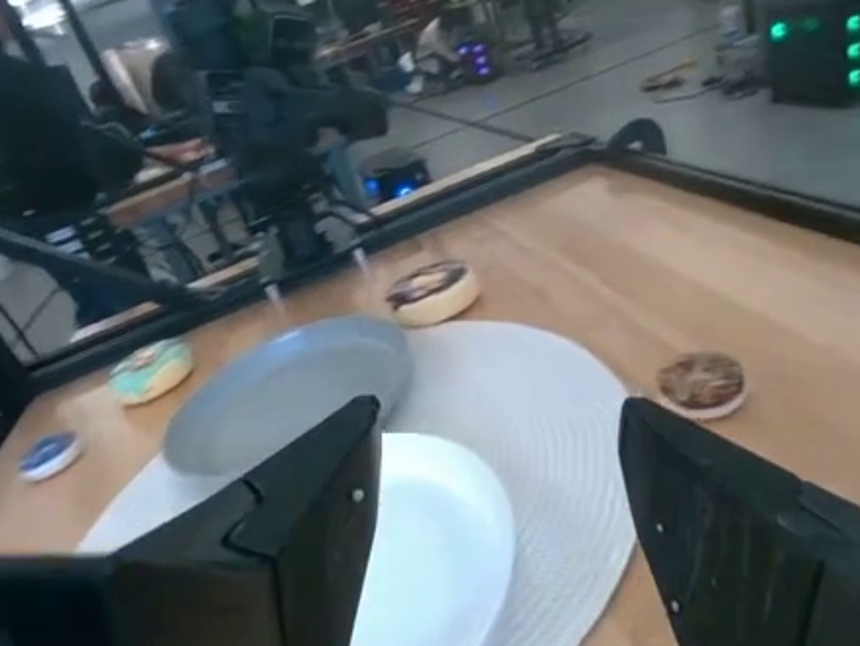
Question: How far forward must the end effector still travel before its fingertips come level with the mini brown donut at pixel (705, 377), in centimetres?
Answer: 23 cm

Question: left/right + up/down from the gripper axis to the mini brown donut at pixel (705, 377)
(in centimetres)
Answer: 13 cm to the right and 10 cm down

